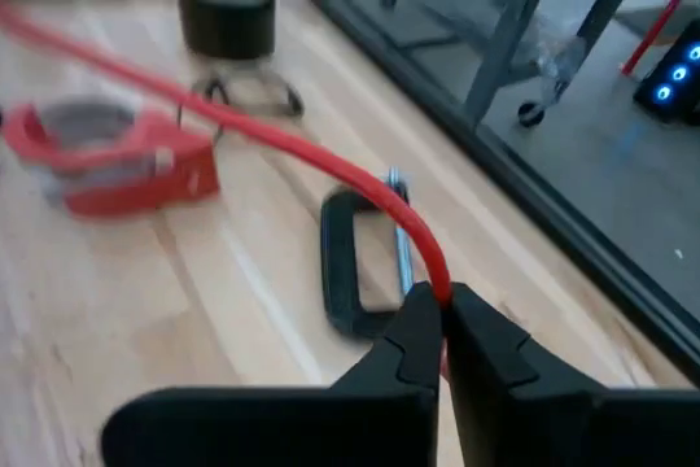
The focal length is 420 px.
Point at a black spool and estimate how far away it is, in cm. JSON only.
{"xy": [227, 25], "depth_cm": 44.9}
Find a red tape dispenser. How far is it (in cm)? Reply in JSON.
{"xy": [121, 164], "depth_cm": 29.9}
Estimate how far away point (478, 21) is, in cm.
142.6
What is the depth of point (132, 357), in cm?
27.2
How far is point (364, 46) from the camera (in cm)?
55.9
